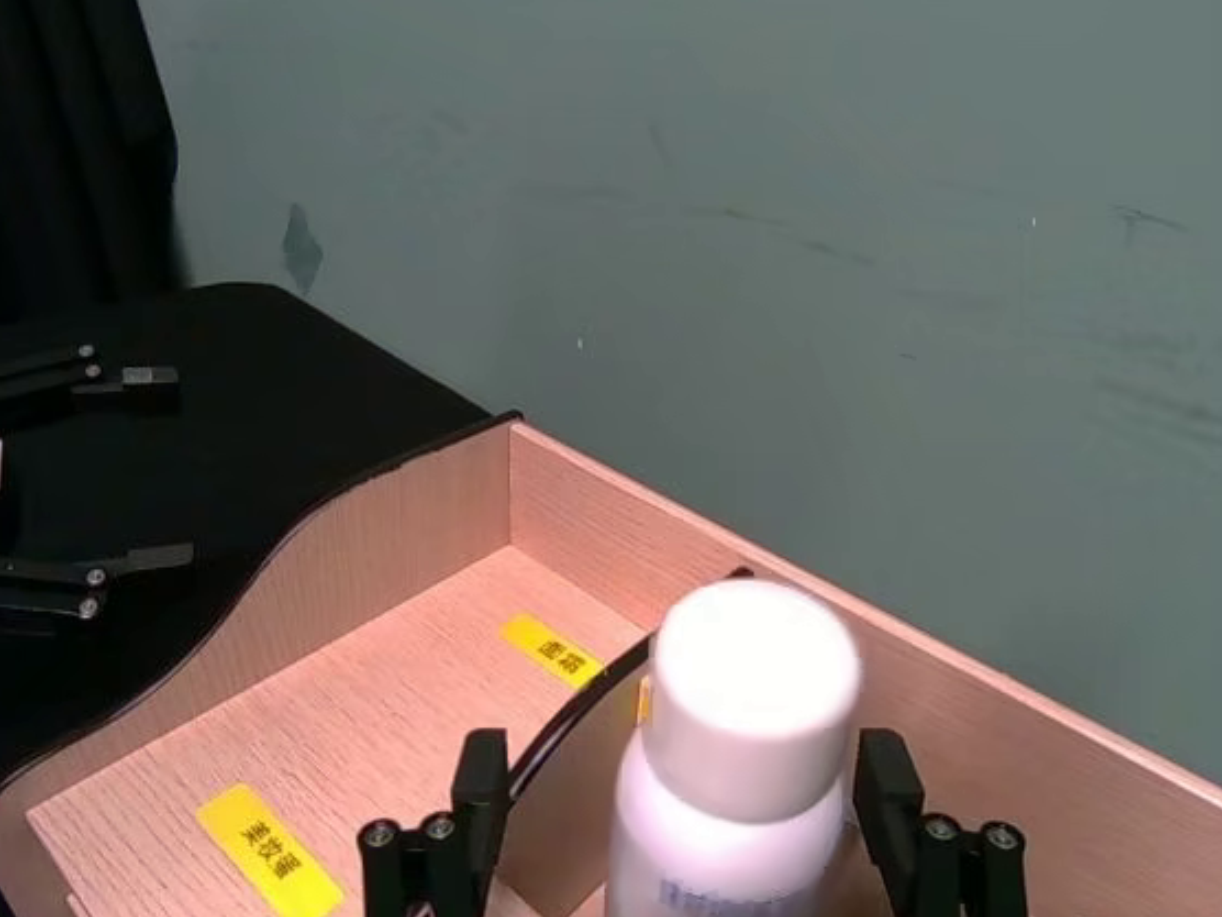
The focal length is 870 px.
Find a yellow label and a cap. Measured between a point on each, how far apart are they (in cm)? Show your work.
Yellow label: pixel (284, 871), depth ≈ 21.7 cm
Cap: pixel (759, 674), depth ≈ 14.0 cm
Difference in the image plane ≈ 12.8 cm
Depth difference = 21.7 - 14.0 = 7.7 cm
Straight-line distance = sqrt(difference in the image plane^2 + depth difference^2) = sqrt(12.8^2 + 7.7^2) = 14.9 cm
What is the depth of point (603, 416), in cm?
53.7
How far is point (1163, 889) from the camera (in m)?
0.207
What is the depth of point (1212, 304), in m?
0.290
